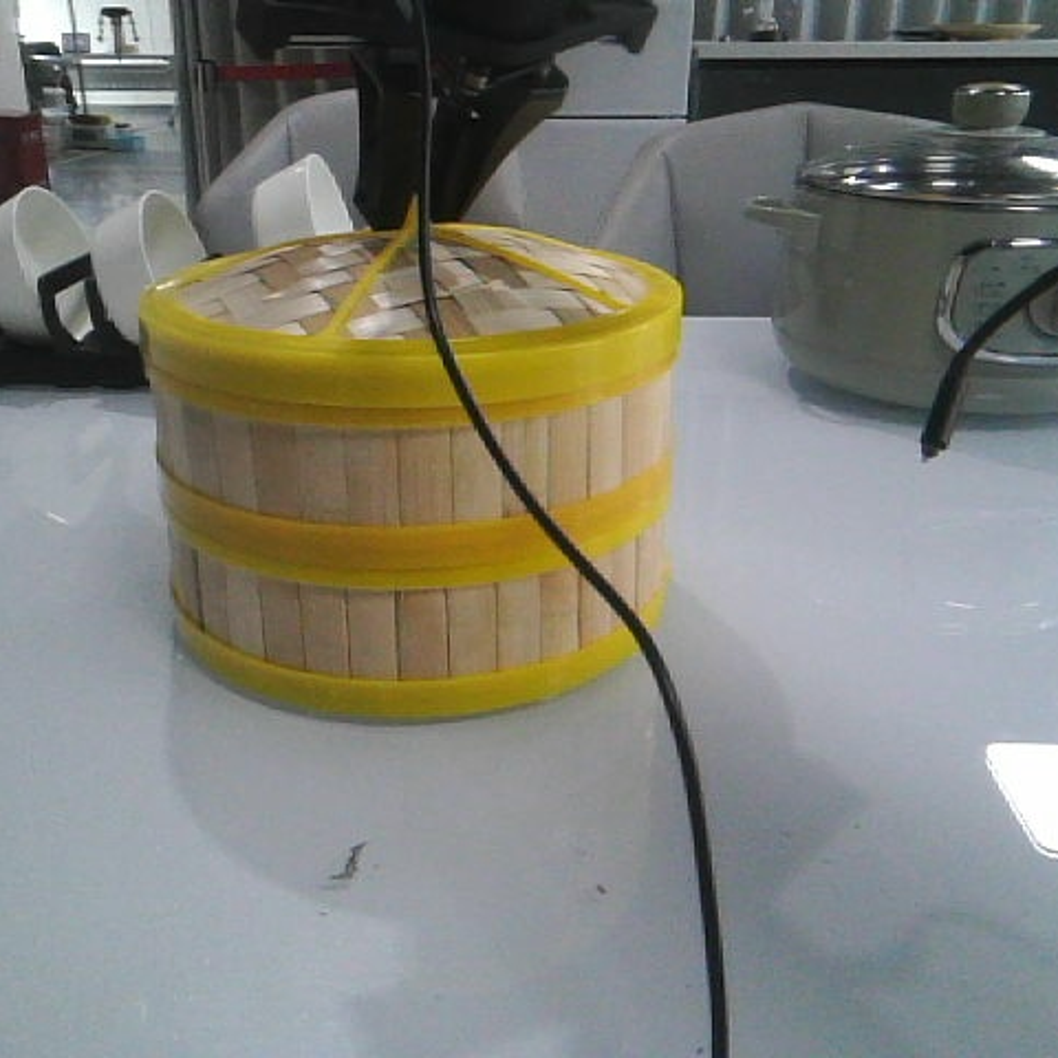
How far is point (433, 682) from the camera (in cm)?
39.4
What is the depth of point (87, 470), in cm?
64.2
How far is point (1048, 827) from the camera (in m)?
0.350
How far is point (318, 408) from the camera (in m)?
0.358
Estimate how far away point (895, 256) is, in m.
0.658
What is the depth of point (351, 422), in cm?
35.8
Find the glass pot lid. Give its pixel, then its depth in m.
(990, 150), 0.699 m
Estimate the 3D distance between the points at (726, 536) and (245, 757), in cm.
27.5
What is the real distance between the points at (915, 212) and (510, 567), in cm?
41.2
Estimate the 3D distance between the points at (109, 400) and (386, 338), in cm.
45.9
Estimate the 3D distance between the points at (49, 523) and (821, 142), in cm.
87.5
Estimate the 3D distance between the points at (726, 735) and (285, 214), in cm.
48.8
